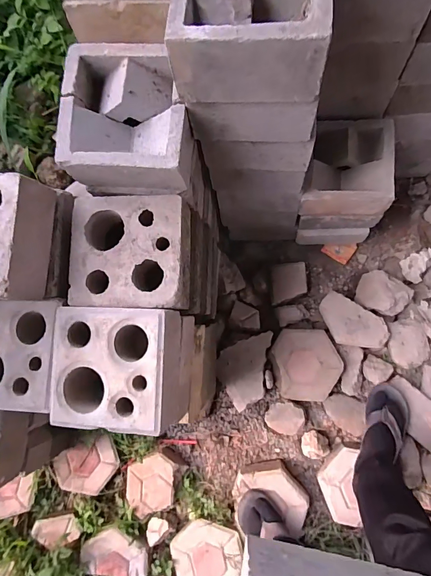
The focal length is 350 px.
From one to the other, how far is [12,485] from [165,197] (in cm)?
102.3

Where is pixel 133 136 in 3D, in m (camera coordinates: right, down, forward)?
(-0.142, -0.264, 0.610)

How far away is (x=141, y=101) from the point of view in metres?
0.569

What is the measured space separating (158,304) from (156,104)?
33.5 centimetres

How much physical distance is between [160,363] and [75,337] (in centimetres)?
16.0

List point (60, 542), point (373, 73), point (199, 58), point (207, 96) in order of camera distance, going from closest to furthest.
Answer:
point (199, 58)
point (207, 96)
point (373, 73)
point (60, 542)

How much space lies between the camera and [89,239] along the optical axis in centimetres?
64.8

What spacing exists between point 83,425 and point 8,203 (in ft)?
1.239

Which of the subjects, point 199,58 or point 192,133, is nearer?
point 199,58

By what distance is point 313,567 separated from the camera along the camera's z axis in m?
0.355

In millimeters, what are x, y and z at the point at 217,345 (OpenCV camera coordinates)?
(5, 172, 1050)

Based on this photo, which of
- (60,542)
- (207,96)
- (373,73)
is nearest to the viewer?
(207,96)

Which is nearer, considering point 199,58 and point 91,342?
point 199,58

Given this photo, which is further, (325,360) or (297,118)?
(325,360)

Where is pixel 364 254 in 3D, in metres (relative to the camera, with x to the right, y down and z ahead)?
(0.456, -0.102, 1.076)

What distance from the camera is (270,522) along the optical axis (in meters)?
0.911

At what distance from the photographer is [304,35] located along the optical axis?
1.336 feet

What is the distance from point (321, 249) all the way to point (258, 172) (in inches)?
17.04

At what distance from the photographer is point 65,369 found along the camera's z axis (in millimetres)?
595

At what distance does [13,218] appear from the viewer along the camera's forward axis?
54.3 centimetres

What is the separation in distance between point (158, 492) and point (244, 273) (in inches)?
27.33

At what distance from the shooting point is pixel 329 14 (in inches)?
15.95

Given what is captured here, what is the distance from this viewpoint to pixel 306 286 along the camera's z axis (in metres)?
1.024
